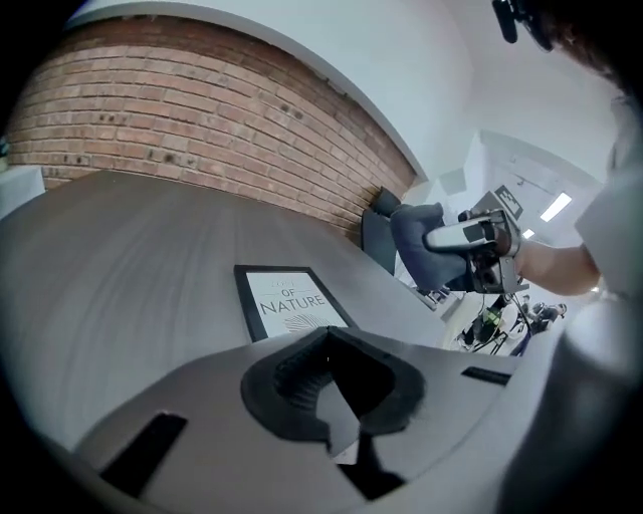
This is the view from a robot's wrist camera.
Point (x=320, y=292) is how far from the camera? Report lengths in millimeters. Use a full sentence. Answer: Point (x=320, y=292) is at a depth of 271 millimeters.
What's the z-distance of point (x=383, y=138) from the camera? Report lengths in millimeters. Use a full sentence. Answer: From where the picture was taken, point (x=383, y=138) is about 791 millimeters away.
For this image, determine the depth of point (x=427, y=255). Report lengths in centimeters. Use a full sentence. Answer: From the viewpoint of this photo, point (x=427, y=255) is 15.1 centimeters away.
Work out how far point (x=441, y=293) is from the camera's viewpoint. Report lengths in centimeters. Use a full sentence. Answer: Point (x=441, y=293) sits 99.6 centimeters from the camera.
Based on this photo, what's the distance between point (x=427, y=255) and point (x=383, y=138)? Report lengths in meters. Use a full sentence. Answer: distance from point (x=427, y=255) to point (x=383, y=138) is roughly 1.013 meters
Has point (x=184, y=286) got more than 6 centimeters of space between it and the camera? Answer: yes
